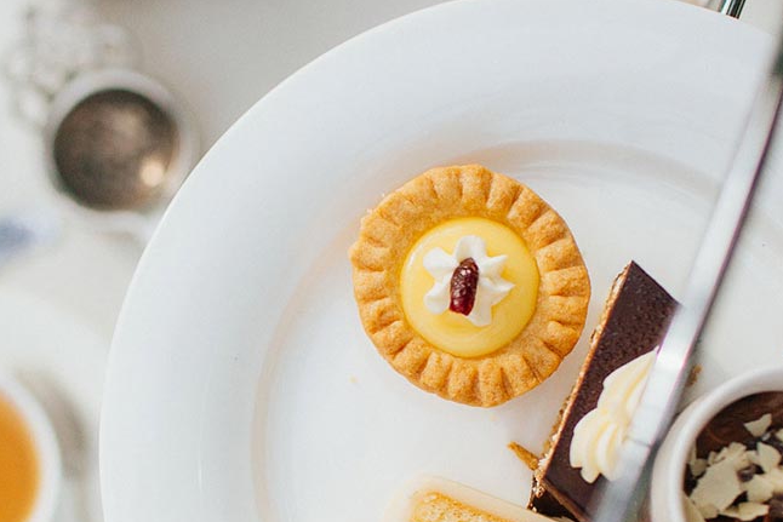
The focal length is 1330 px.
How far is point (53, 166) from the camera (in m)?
0.468
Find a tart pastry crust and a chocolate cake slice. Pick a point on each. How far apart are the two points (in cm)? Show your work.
Tart pastry crust: at (434, 212), depth ~ 38.3 cm
Chocolate cake slice: at (605, 357), depth ~ 37.0 cm
Offset across the image ~ 6.3 cm
Depth offset = 38.3 - 37.0 = 1.3 cm
Straight-line distance = sqrt(offset across the image**2 + depth offset**2) = sqrt(6.3**2 + 1.3**2) = 6.4 cm
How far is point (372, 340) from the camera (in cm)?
39.0
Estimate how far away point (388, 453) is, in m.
0.397
